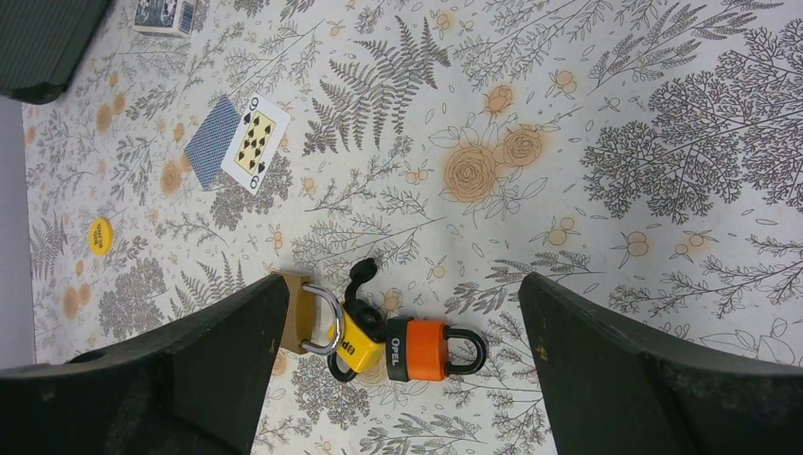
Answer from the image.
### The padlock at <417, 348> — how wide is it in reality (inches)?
I'd say 1.7 in.

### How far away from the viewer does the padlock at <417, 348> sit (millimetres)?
294 mm or so.

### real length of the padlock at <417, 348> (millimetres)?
I make the padlock at <417, 348> about 73 mm.

